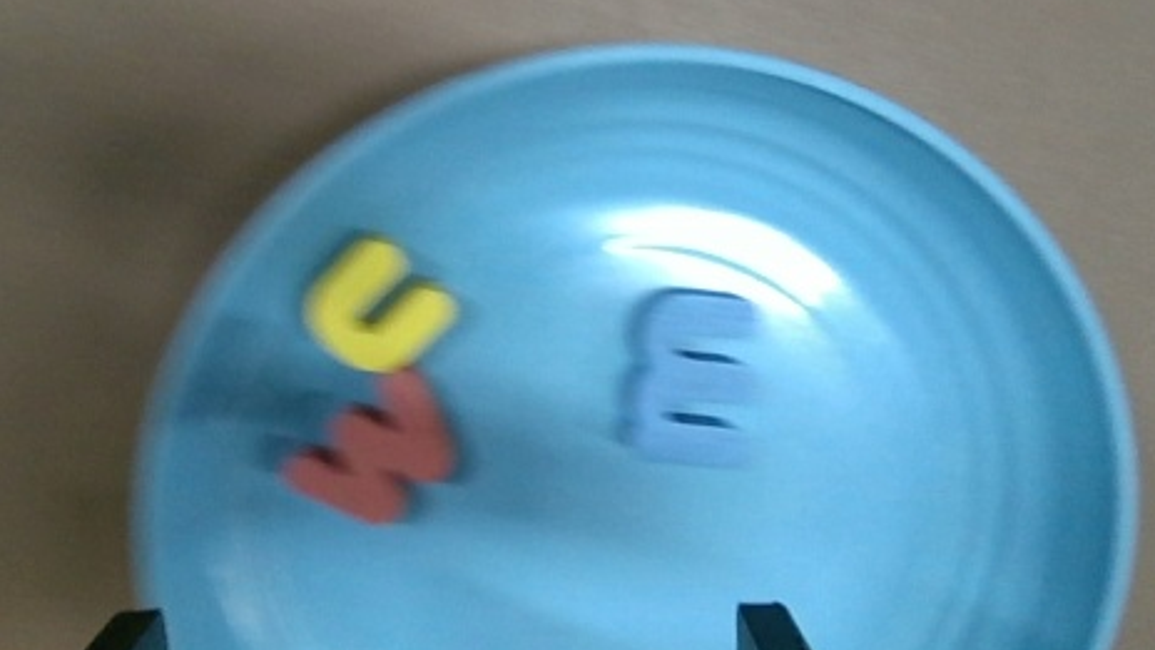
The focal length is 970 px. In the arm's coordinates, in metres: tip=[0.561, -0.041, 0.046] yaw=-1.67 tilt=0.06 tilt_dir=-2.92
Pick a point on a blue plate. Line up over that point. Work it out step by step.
Blue plate: at (912, 414)
Going straight down, the gripper lands at: (462, 510)
Offset right in the picture ≈ 0.097 m
Offset up in the picture ≈ 0.019 m
Picture right, in the arm's axes = (cos(yaw), sin(yaw)) = (cos(-1.67), sin(-1.67)) = (-0.099, -0.995)
Picture up, in the arm's axes = (-sin(yaw), cos(yaw)) = (0.995, -0.099)
Move = offset right · picture right + offset up · picture up = 0.097 · (-0.099, -0.995) + 0.019 · (0.995, -0.099) = (0.009, -0.098) m
Target = tip + move = (0.561, -0.041) + (0.009, -0.098) = (0.570, -0.139) m
Length of the move = √(0.009² + (-0.098)²) = 0.098 m
Lined up before the move (within 0.02 m)? 0.098 ≥ 0.02, so no
